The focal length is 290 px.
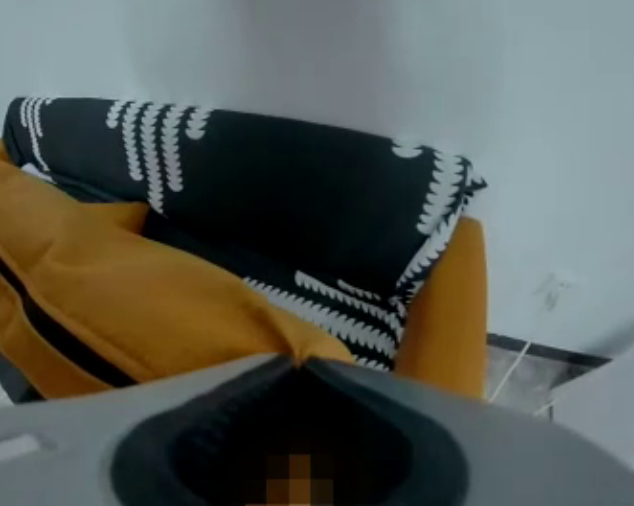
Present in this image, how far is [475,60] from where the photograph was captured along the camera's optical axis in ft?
0.991

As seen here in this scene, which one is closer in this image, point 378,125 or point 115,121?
point 378,125

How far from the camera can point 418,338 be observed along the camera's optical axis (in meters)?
0.421

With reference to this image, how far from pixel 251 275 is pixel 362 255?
0.744ft

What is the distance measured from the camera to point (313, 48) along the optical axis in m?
0.363

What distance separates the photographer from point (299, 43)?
0.361 metres

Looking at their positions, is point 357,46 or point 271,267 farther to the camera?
point 271,267

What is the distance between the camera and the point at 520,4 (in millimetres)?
227

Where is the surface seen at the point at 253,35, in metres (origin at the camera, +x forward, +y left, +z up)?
(0.368, 0.097, 0.337)

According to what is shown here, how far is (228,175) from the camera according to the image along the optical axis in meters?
0.526

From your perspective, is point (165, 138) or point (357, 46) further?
point (165, 138)

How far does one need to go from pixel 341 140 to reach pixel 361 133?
3.4cm

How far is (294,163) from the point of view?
47.4cm

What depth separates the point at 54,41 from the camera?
46.9cm

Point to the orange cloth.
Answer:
(108, 298)

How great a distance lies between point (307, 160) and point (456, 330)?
347 mm

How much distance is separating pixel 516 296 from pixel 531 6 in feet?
1.914

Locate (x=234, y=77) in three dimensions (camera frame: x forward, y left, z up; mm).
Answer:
(440, 145, 307)
